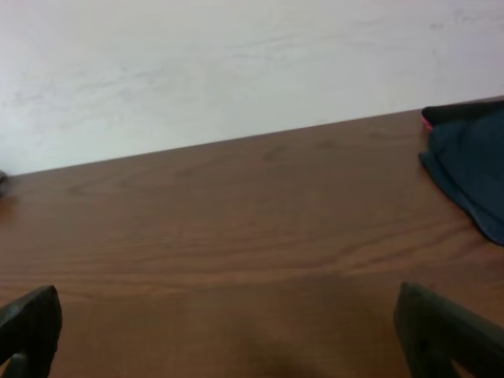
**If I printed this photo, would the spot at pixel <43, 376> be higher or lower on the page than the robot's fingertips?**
In the photo, the spot at pixel <43, 376> appears lower than the robot's fingertips.

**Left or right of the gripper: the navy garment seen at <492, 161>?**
Right, no doubt.

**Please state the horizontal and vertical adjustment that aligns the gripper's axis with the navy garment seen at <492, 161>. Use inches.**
Move the gripper 11.2 in right and 2.1 in down.

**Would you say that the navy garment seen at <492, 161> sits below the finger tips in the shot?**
No.

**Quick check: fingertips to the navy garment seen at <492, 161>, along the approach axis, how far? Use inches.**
Approximately 10.7 in.

